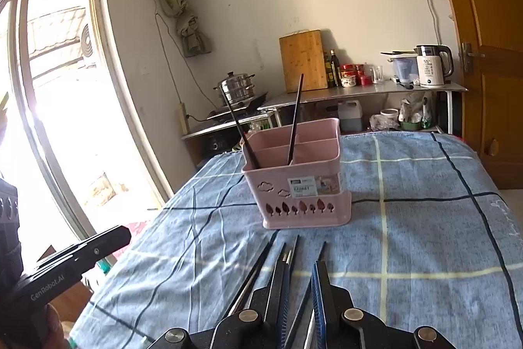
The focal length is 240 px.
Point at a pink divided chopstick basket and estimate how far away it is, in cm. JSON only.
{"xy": [307, 192], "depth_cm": 34.6}
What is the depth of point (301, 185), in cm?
34.0
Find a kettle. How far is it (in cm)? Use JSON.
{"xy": [432, 73], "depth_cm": 94.5}
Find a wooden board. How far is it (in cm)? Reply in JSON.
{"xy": [300, 50], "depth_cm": 140.1}
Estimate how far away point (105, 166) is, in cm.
299.9
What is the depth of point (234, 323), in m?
0.074
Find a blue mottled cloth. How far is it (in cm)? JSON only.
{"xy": [432, 246], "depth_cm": 27.5}
